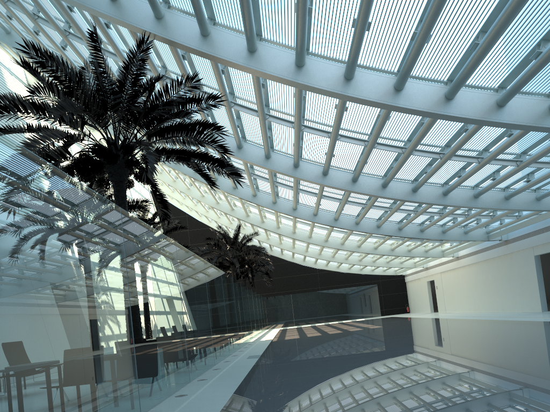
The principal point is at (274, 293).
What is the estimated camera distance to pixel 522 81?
7795 millimetres

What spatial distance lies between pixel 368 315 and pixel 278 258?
349 inches

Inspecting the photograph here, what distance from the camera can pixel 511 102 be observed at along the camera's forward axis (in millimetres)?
8685

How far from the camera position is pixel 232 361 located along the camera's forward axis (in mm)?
12025

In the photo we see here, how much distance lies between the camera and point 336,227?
823 inches

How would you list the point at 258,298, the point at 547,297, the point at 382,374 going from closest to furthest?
the point at 382,374
the point at 547,297
the point at 258,298

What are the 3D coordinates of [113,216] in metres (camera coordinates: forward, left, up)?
(5.66, 1.96, 0.93)

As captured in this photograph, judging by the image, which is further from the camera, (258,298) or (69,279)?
(258,298)

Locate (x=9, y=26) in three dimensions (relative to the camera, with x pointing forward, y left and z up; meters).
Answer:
(14.25, 8.07, 8.12)

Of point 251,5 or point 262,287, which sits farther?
point 262,287

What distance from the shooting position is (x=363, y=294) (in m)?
38.1

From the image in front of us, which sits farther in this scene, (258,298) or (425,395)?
(258,298)

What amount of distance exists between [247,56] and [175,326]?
17.3 ft

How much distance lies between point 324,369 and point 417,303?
97.2 ft

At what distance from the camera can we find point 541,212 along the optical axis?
53.3ft

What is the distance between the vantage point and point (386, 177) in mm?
14009

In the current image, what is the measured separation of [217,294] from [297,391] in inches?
276

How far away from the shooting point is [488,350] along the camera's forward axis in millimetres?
8832

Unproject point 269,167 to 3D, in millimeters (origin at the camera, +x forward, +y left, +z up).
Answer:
(14948, 180, 4008)

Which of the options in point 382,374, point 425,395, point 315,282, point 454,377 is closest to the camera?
point 425,395

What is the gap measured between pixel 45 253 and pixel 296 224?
840 inches

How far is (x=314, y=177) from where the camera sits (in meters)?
14.9

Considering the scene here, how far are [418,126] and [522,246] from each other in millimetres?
11043
